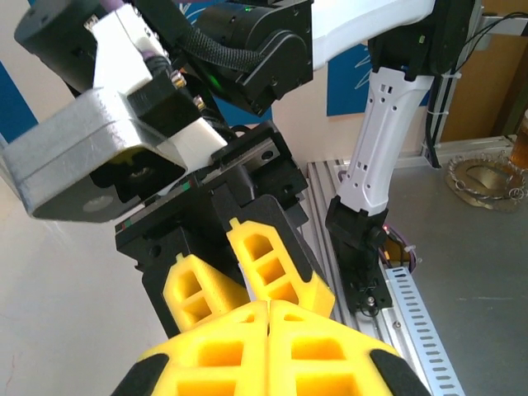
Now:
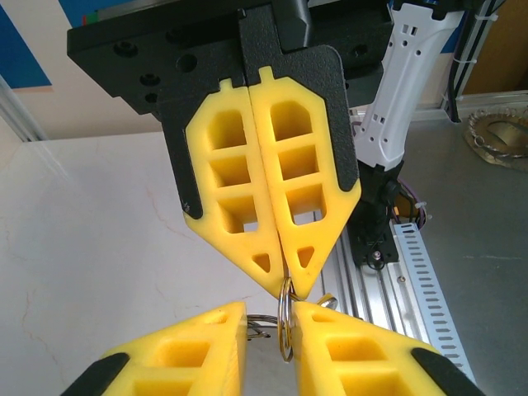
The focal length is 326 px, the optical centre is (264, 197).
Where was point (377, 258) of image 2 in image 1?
[371, 304]
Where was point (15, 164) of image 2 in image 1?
[11, 222]
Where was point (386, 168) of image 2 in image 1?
[370, 213]
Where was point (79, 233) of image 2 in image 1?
[72, 290]
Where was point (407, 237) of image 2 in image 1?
[399, 281]
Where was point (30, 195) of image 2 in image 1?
[24, 252]
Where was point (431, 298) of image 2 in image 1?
[428, 343]
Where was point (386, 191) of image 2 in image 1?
[370, 237]
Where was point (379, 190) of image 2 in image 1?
[363, 236]
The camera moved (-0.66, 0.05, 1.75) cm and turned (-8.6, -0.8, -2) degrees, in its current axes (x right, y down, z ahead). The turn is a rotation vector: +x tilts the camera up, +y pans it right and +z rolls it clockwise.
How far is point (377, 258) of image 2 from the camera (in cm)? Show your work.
Same point in image 1: (371, 304)
Lens distortion: small
Without the rotation = (371, 304) rotated by (8.6, 0.8, 2) degrees = (369, 256)
Parallax in x = 369 − 377 = -8 px, too small to triangulate
Depth ≈ 51.2 cm
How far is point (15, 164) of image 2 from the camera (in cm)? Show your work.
Same point in image 1: (11, 222)
Lens distortion: small
Without the rotation = (11, 222) rotated by (8.6, 0.8, 2) degrees = (18, 164)
Parallax in x = 18 − 15 = 3 px, too small to triangulate
Depth ≈ 75.8 cm
